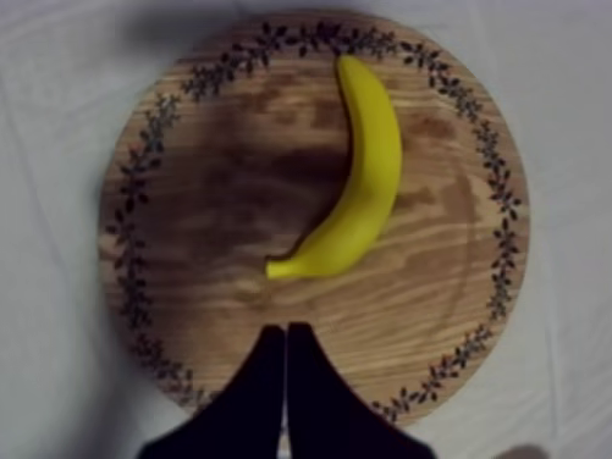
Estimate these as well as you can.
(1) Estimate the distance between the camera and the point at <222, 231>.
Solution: 30.1 centimetres
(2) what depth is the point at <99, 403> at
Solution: 29.9 centimetres
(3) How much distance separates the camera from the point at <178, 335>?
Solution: 29.9 centimetres
